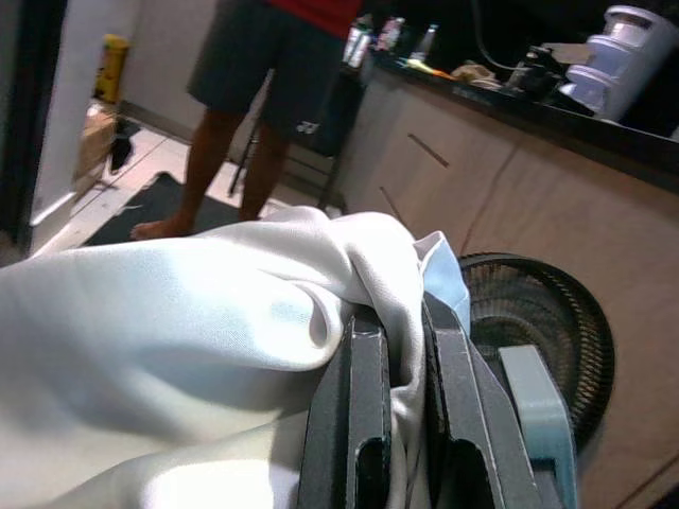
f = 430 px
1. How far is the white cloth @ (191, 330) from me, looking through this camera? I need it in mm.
roughly 85 millimeters
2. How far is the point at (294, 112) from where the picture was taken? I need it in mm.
roughly 1156 millimeters
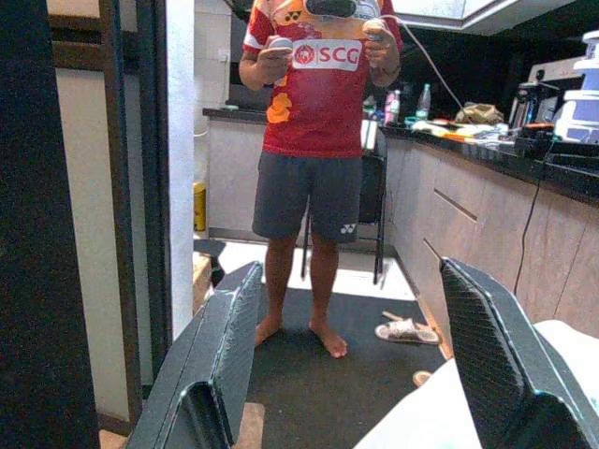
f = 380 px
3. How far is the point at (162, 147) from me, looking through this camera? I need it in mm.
roughly 954 millimeters
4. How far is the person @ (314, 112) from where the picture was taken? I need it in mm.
roughly 1155 millimeters
